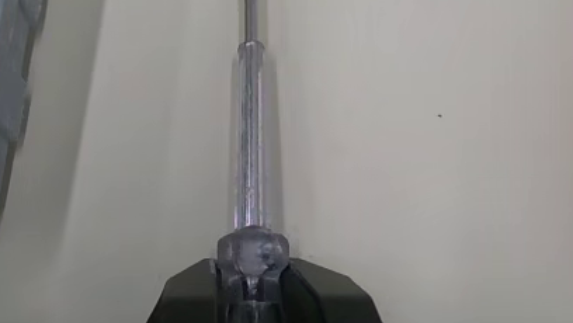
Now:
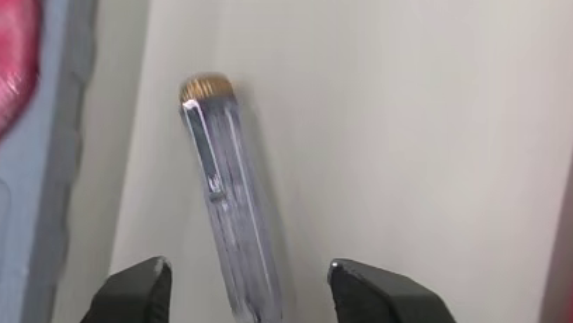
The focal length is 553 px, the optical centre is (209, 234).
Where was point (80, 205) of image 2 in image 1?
[49, 43]
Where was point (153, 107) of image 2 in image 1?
out of view
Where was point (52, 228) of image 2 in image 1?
[15, 56]
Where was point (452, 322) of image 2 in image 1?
on the gripper
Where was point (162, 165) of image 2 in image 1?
out of view
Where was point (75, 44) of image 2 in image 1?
out of view
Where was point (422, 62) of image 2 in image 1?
out of view
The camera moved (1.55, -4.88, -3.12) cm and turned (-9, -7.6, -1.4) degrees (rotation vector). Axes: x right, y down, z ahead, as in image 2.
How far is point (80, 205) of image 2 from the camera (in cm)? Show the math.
In image 1: (49, 43)
Lens distortion: small
Corrected for the turn = (49, 43) rotated by (9, 7.6, 1.4) degrees = (124, -57)
Shift in y = -57 - 205 = -262 px
Pixels from centre = -57 - 234 = -291 px
Depth = (focal length × move down - pixels from centre × move ahead) / shift = (553 × (-4.88) - (-291) × (-3.12)) / (-262) = (-2698.64 - 907.92) / (-262) = -3606.56 / (-262) = 13.8 cm
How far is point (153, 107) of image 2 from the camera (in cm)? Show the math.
In image 1: out of view, so can't triangulate
Estimated depth ≈ 13.3 cm
